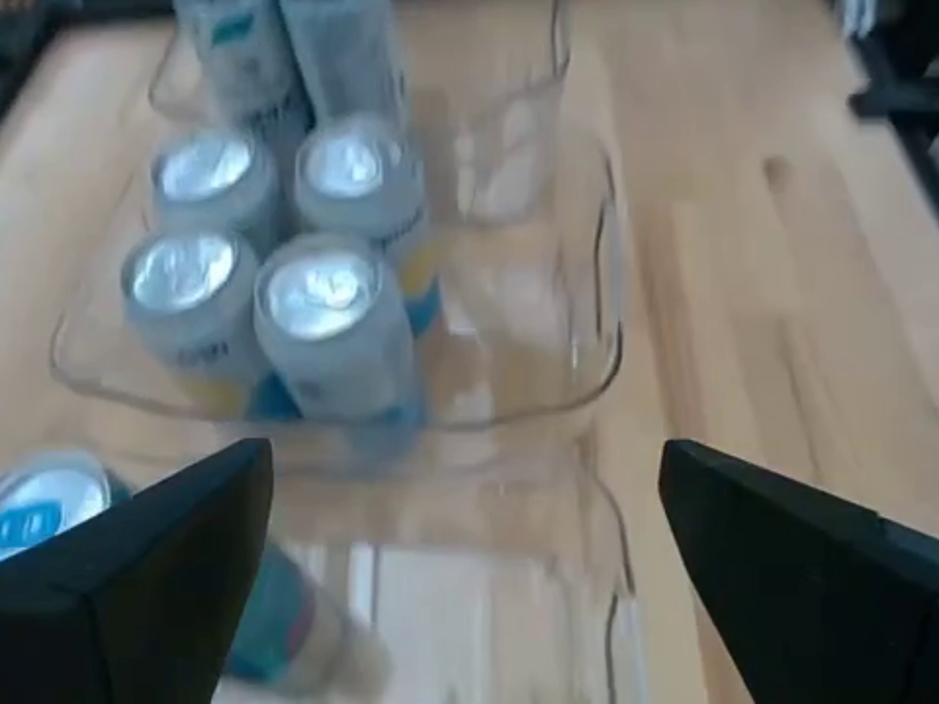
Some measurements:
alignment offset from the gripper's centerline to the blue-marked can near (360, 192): 38 millimetres to the left / 28 millimetres up.
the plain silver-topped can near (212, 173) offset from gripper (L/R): 114 millimetres to the left.
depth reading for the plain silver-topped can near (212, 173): 313 millimetres.
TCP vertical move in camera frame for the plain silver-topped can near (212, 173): Up.
